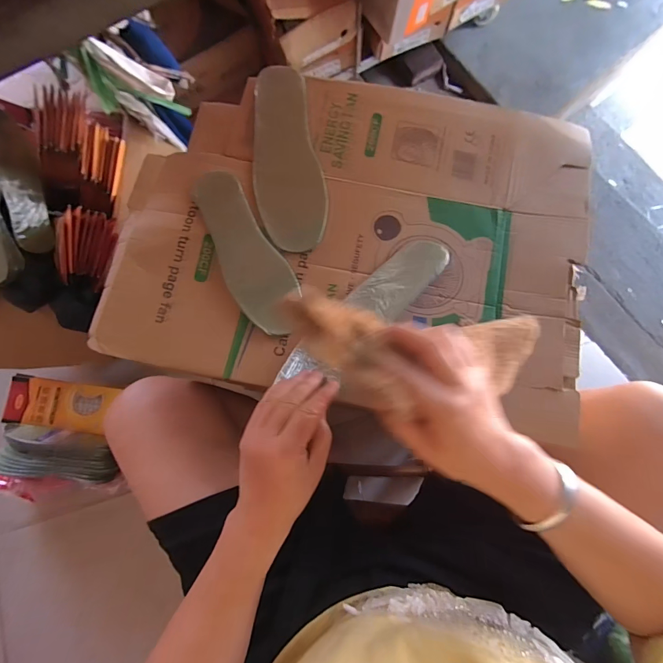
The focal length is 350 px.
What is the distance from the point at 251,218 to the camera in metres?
0.428

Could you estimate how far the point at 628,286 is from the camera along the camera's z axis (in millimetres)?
969

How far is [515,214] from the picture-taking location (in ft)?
1.434

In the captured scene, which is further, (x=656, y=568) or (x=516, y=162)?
(x=516, y=162)

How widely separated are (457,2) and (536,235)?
2.499 feet

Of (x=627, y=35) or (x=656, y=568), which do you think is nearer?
(x=656, y=568)

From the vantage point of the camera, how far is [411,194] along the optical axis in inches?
17.50

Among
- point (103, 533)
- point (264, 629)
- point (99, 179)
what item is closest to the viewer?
point (264, 629)

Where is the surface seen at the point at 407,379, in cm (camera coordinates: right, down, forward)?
(5.5, 3.5, 25.5)

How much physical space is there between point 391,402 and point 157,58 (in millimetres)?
679

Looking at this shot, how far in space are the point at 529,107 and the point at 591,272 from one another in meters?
0.493

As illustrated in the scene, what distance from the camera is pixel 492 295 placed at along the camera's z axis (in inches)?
16.59

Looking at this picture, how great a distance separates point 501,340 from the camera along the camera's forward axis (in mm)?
335

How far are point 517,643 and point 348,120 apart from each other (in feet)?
1.780

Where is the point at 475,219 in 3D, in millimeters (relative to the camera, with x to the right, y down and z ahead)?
(180, -139, 441)

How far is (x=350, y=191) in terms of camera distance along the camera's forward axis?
0.444m

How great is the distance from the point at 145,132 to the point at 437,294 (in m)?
0.679

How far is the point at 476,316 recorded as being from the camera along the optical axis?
0.416 meters

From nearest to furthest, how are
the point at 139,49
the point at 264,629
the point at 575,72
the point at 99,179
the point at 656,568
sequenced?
1. the point at 656,568
2. the point at 264,629
3. the point at 139,49
4. the point at 99,179
5. the point at 575,72

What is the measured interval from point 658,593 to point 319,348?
297mm

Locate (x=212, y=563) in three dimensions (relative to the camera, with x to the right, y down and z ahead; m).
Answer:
(-0.104, 0.203, 0.310)

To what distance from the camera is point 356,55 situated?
0.855 metres
